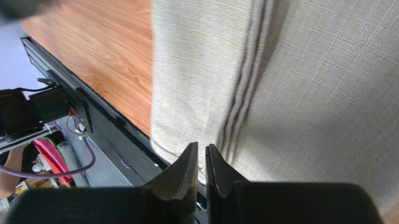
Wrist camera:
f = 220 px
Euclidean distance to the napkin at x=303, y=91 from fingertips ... 3 inches
